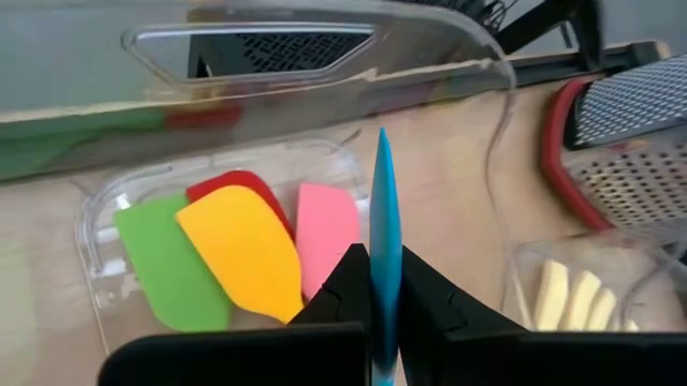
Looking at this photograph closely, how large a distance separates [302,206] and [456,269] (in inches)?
4.26

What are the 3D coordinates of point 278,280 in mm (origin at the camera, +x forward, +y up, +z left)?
(156, -38, 30)

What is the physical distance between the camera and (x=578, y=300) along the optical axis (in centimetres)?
25.3

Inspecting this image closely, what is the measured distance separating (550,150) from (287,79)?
0.675 ft

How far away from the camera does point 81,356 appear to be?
0.133 metres

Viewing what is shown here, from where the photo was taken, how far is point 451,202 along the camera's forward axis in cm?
22.1

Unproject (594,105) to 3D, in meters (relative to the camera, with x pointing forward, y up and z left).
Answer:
(0.262, 0.069, -0.189)

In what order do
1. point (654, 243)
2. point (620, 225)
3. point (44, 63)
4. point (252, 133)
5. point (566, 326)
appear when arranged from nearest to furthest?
point (44, 63) < point (252, 133) < point (566, 326) < point (620, 225) < point (654, 243)

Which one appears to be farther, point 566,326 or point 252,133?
point 566,326

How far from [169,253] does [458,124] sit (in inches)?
7.36

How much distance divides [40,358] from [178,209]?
0.072 m

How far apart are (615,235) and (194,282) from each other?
319 millimetres

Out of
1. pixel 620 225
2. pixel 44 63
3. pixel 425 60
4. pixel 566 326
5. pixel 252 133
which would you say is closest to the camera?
pixel 44 63

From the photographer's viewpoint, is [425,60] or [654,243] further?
[654,243]

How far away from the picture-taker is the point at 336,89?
0.179 meters

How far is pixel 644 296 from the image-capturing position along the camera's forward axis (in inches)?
11.66

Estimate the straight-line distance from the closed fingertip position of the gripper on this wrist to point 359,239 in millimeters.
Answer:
73

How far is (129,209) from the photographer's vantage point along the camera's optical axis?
0.139 metres

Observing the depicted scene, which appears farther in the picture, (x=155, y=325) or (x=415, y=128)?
(x=415, y=128)

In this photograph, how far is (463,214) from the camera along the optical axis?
0.732ft

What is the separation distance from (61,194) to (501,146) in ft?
0.826

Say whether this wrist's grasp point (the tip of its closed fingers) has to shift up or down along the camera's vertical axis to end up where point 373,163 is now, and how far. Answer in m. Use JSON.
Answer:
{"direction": "up", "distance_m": 0.038}

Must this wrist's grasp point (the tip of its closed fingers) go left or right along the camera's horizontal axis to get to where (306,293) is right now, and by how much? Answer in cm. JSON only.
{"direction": "left", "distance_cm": 2.9}

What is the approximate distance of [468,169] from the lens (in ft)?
0.756

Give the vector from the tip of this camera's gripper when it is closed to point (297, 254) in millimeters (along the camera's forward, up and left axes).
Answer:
(56, -9, 33)

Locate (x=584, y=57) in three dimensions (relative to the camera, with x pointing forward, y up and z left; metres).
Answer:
(0.285, 0.115, -0.197)

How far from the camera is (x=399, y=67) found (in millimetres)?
194
